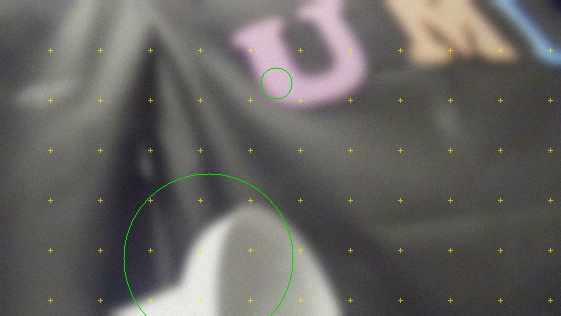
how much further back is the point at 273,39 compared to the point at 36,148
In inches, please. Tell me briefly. The point at 273,39 is 15.0 in farther back.
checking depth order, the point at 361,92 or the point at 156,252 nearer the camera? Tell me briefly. The point at 156,252 is in front.
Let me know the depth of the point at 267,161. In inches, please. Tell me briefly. That's 30.0 in.
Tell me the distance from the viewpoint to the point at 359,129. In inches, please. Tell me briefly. I'd estimate 27.4 in.
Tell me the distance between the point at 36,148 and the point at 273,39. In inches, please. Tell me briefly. They're about 26.3 in apart.
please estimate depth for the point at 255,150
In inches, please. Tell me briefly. It's 30.7 in away.
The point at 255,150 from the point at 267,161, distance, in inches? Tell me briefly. Roughly 1.9 in in a straight line.
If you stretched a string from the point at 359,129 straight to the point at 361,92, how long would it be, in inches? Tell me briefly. approx 4.2 in
